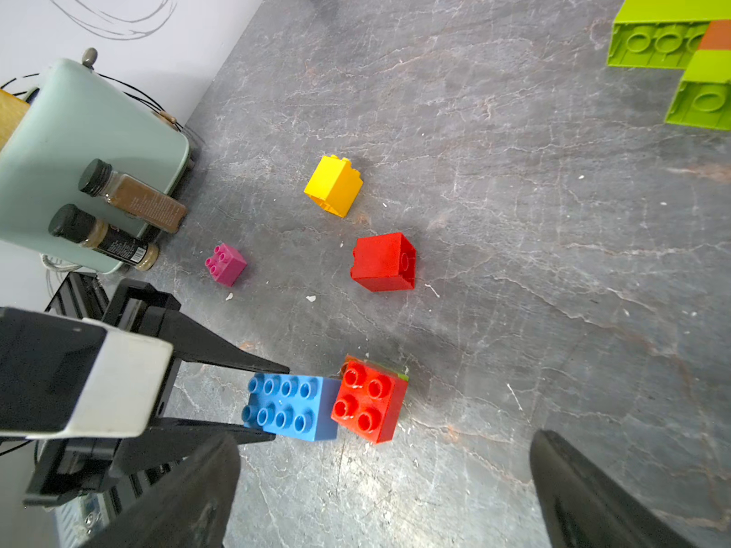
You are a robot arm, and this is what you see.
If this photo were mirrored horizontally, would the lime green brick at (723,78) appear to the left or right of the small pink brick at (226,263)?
left
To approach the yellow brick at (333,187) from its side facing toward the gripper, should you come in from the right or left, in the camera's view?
right
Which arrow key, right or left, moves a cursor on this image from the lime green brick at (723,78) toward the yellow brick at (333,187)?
left
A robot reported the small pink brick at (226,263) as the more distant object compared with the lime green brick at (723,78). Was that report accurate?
yes
